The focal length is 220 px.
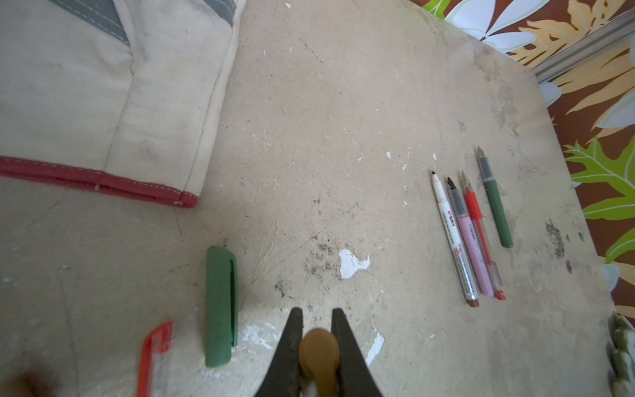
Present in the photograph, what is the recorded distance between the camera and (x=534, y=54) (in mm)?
491

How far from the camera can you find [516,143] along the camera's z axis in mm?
361

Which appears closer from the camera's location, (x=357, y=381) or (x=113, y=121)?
(x=357, y=381)

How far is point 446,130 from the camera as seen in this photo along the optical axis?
280 mm

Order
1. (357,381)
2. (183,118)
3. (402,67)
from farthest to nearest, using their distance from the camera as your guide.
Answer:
(402,67), (183,118), (357,381)

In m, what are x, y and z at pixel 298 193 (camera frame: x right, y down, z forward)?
(-0.013, -0.002, 0.169)

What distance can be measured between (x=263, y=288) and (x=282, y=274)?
0.015 meters

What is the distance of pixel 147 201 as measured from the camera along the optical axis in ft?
0.415

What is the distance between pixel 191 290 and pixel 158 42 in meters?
0.141

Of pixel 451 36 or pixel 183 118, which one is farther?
pixel 451 36

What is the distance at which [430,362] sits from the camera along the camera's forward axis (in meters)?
0.188

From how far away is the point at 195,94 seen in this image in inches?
5.50

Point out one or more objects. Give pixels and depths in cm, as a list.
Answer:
- red cap [154, 353]: 11.2 cm
- gold-brown pen cap [319, 353]: 6.4 cm
- dark green cap [219, 305]: 12.2 cm

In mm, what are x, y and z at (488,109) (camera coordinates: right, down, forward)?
(270, -126, 347)

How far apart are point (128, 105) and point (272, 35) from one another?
0.129 metres

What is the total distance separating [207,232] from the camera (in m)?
0.136

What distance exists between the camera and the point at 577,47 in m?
0.468

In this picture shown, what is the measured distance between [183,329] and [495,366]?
0.286 metres
